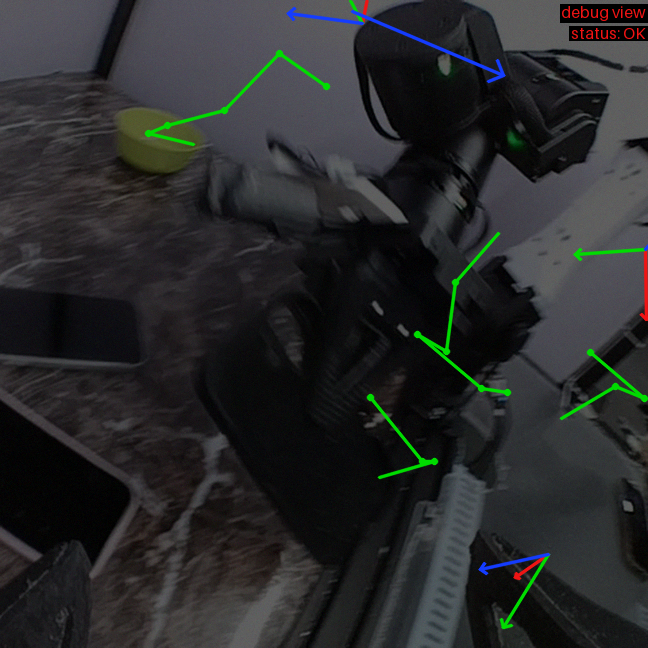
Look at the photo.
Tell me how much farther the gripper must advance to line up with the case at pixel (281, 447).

11.5 cm or so.

